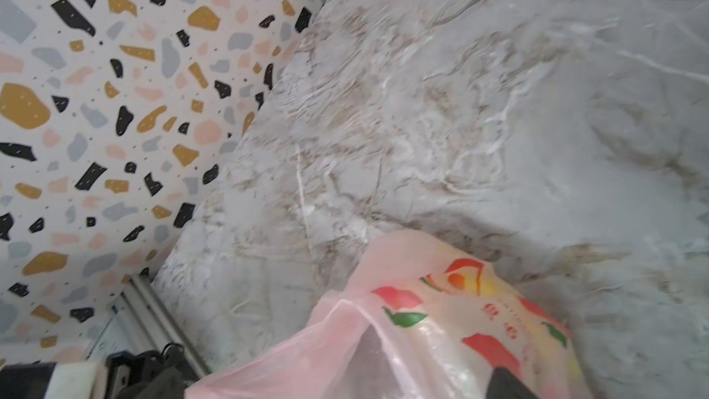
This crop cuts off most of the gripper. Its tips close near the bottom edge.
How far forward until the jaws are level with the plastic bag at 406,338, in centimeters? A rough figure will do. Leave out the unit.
12
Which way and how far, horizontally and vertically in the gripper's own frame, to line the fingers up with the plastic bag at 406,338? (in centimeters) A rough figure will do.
right: 5, down: 11
